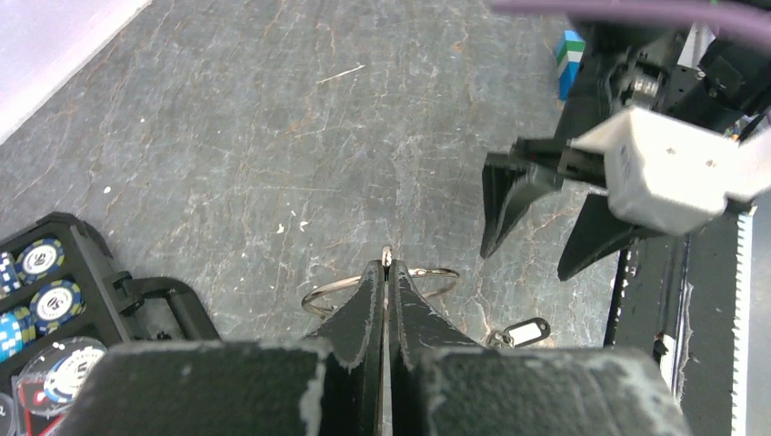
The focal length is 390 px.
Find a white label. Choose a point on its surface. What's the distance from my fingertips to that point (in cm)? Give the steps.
Where the fingertips would meet: at (386, 268), depth ≈ 14.9 cm
White label: at (55, 303), depth ≈ 32.5 cm
Ahead = object depth − fingertip depth = 32.5 − 14.9 = 17.6 cm
Right of the fingertips ≈ -28.0 cm
Down from the fingertips ≈ 5.2 cm
Distance = √(ahead² + right² + down²) = √(17.6² + (-28.0)² + 5.2²) = 33.5 cm
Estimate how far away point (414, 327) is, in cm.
8.5
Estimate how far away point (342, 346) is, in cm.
7.4
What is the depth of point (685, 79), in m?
0.528
